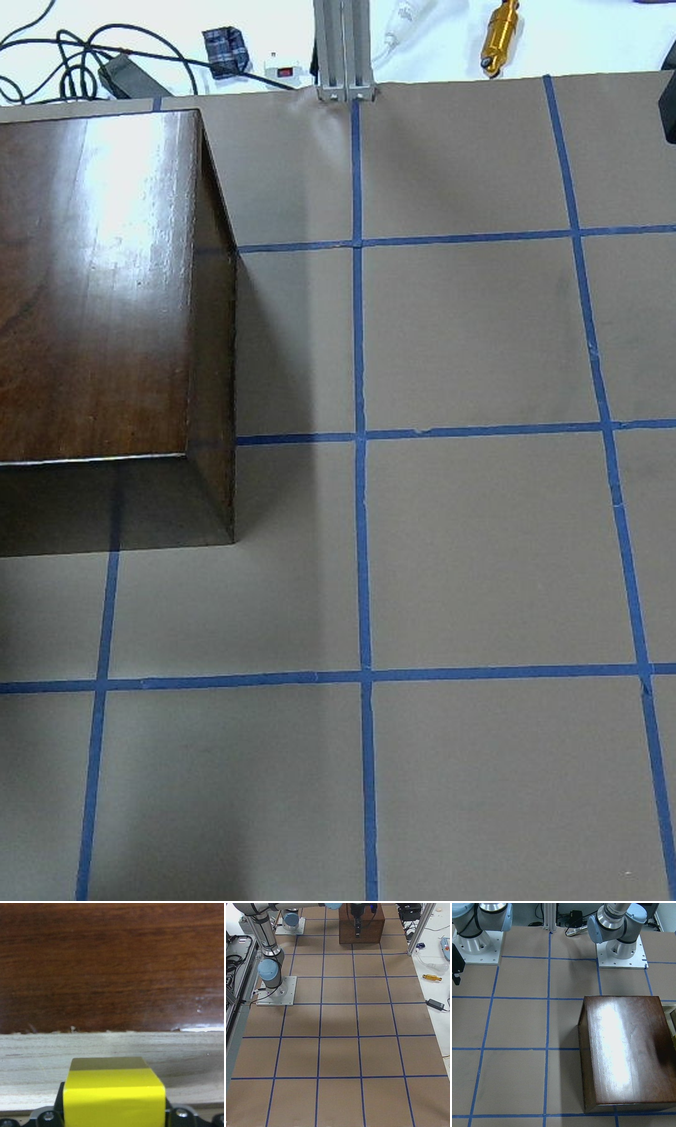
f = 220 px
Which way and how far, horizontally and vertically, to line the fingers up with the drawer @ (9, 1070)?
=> Left 8.8 cm and up 0.0 cm.
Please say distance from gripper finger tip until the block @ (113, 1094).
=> ~5.0 cm.
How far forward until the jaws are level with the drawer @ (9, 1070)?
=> ~4.3 cm.
